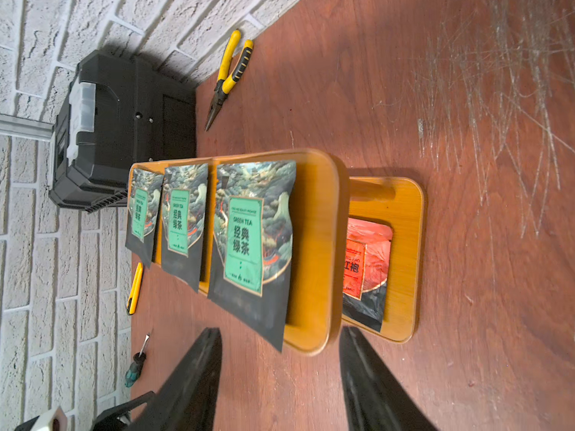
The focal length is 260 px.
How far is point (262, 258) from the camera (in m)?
0.148
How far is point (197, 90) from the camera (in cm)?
51.8
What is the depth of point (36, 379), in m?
0.616
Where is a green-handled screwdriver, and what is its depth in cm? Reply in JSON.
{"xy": [134, 371], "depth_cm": 62.9}
